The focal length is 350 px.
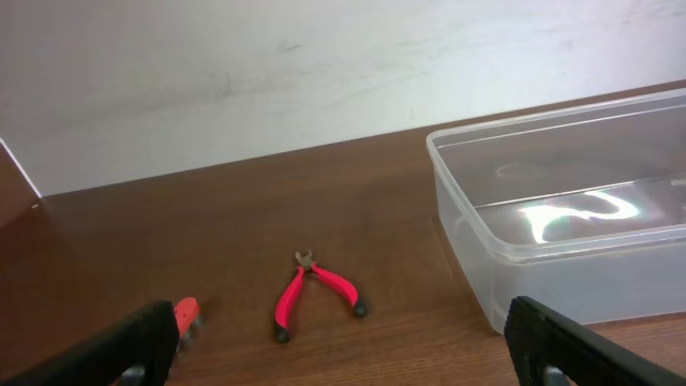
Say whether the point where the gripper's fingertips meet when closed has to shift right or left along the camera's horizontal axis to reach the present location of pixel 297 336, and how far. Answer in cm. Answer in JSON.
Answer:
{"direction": "left", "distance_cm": 3.9}

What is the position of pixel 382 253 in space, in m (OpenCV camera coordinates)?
(0.040, 0.062, 0.365)

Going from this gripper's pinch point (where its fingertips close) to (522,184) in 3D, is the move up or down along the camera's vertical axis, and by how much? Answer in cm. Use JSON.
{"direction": "up", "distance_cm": 4.4}

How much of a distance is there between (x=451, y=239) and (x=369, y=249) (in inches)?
3.39

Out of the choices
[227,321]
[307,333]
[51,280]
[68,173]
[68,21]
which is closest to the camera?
[307,333]

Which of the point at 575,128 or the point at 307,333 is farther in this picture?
the point at 575,128

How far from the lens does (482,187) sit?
15.26 inches

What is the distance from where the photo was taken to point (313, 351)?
0.282 meters

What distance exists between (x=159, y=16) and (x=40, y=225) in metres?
0.383

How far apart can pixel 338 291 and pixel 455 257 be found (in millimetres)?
119

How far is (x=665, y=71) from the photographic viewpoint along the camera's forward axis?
0.603 metres

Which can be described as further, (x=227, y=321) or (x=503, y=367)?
(x=227, y=321)

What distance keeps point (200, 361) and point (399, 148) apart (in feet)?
1.338

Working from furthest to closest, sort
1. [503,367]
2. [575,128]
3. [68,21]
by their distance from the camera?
[68,21] → [575,128] → [503,367]

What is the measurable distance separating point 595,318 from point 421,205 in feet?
0.685

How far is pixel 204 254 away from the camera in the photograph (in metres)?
0.416

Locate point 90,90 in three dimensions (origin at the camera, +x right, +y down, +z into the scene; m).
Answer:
(-0.410, -0.168, 0.558)

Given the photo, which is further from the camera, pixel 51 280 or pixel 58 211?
pixel 58 211

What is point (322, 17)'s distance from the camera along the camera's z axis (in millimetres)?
526

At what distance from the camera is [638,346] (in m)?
0.240

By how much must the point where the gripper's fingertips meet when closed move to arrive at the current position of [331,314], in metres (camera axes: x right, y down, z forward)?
(-0.010, 0.073, 0.214)

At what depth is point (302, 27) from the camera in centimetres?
53.1

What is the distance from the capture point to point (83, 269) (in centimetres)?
43.1

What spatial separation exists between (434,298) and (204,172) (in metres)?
0.474

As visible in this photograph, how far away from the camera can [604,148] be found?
365 millimetres

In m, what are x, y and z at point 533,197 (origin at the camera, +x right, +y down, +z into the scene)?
(0.213, 0.004, 0.390)

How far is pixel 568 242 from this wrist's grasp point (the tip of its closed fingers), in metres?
0.183
